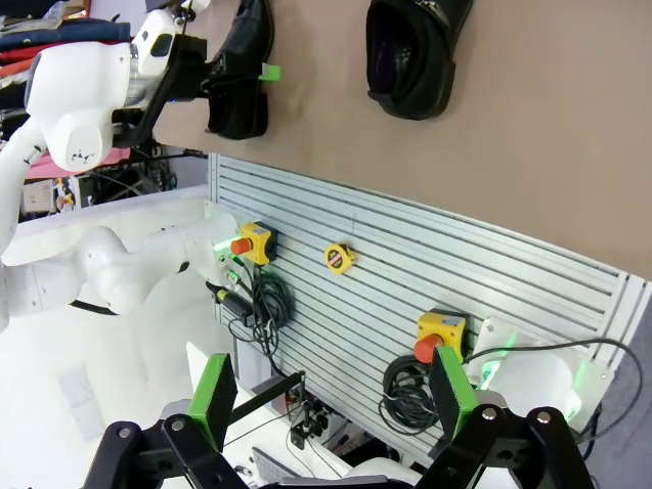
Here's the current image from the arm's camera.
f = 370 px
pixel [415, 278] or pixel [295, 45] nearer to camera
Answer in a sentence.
Pixel [295, 45] is nearer.
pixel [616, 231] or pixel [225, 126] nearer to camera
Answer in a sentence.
Pixel [616, 231] is nearer.
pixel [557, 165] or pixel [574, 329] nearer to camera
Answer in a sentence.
Pixel [557, 165] is nearer.
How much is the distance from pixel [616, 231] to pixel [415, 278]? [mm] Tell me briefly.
383 mm or so.
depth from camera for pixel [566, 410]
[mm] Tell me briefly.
Depth: 466 mm.
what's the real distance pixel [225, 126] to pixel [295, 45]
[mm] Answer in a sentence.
My estimate is 169 mm.
